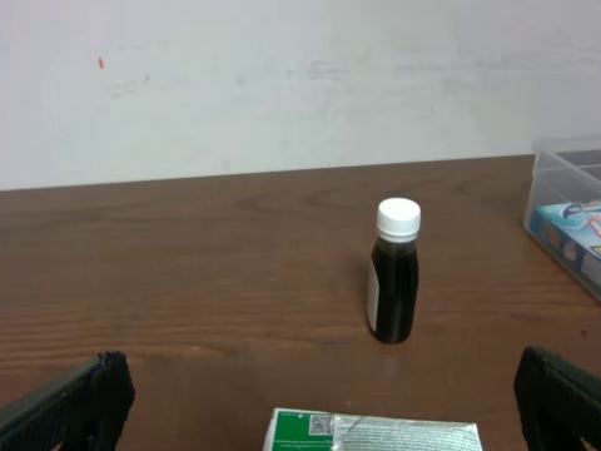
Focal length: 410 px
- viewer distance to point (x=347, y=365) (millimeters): 303
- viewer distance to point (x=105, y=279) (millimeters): 405
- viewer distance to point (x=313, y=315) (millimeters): 351
